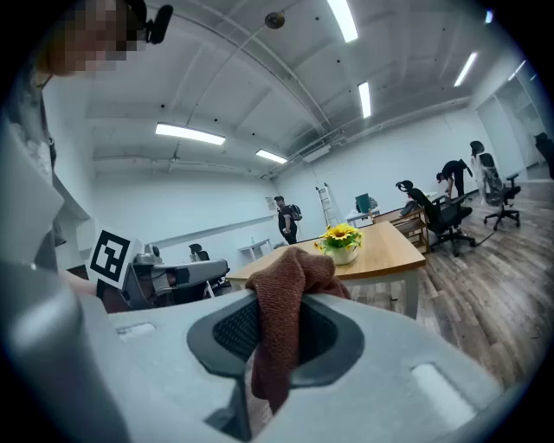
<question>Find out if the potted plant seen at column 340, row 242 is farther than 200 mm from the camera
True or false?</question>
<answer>True</answer>
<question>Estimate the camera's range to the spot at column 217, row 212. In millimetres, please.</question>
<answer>3361 mm</answer>
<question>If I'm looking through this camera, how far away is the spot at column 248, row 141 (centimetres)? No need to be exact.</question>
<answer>296 cm</answer>
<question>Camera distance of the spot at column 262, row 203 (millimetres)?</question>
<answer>4771 mm</answer>
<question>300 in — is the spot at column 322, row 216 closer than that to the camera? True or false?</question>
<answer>True</answer>
